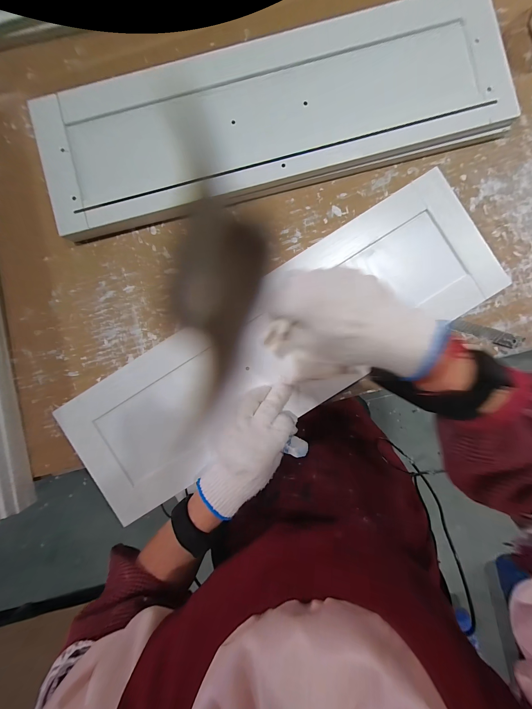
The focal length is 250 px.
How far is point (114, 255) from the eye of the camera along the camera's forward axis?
0.320 meters

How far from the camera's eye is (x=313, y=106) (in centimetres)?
30.4

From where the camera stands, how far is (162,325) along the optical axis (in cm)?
33.1

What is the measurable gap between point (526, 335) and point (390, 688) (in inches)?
15.93

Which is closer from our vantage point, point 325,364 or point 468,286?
point 325,364

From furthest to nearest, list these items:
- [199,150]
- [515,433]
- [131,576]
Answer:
[199,150]
[131,576]
[515,433]

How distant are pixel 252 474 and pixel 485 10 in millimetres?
619

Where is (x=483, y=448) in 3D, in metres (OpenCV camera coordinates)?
(0.157, 0.067, 0.190)

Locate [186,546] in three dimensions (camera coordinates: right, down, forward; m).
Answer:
(-0.087, 0.208, 0.277)

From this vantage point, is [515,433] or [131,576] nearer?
[515,433]

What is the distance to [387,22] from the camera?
0.978ft

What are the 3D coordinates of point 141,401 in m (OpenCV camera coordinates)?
(-0.163, 0.060, 0.319)

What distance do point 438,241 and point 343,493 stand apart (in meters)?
0.339

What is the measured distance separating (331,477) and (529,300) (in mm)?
349

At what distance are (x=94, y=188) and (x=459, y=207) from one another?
46.9 cm

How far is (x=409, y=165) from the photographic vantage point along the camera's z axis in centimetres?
32.7

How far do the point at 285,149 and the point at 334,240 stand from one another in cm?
13.4

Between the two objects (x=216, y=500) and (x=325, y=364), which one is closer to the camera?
(x=325, y=364)

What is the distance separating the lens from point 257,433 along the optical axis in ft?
0.904

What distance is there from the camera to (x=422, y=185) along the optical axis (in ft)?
1.031

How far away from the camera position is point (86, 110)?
29.6 centimetres

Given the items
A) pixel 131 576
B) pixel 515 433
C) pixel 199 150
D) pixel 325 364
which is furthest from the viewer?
pixel 199 150

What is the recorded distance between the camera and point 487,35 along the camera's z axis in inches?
11.67
